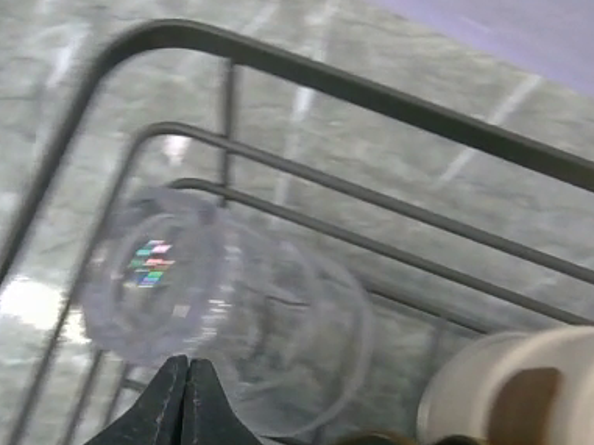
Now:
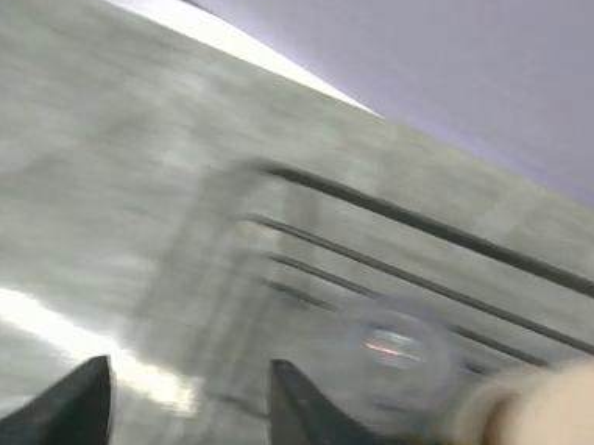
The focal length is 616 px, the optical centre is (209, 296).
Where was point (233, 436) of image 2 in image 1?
hidden
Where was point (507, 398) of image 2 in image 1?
[533, 378]
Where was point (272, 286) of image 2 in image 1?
hidden
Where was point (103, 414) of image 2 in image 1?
on the gripper
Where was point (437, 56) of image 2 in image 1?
out of view
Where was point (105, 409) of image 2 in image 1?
on the gripper
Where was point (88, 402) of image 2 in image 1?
on the gripper
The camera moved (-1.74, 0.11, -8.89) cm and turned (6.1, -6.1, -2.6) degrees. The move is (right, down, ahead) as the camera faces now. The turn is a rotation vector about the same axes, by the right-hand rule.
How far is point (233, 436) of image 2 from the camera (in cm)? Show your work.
Match in image 1: hidden, so can't triangulate
Depth by eye ~ 31.5 cm
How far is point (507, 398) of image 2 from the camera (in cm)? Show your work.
Match in image 1: (533, 378)
Lens distortion: small
Corrected for the turn = (533, 378) rotated by (-6.1, 6.1, 2.6) degrees = (625, 471)
Parallax in x = 625 - 507 = 118 px
Pixels from centre = 625 - 209 = 416 px
Depth = (focal length * move right - pixels from centre * move ahead) / parallax = (616 * (-1.74) - 416 * (-8.89)) / 118 = (-1071.84 - (-3698.24)) / 118 = 2626.4 / 118 = 22.3 cm
